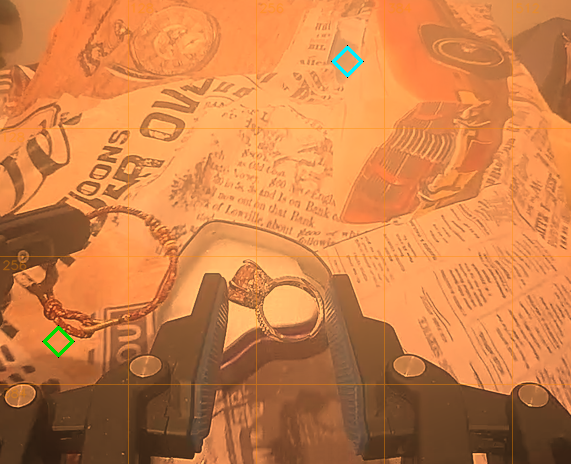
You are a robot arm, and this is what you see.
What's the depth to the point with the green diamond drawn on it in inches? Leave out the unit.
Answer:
8.8
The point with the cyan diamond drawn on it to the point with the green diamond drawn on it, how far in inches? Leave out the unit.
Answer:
20.4
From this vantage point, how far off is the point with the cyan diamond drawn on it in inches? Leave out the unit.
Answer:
22.2
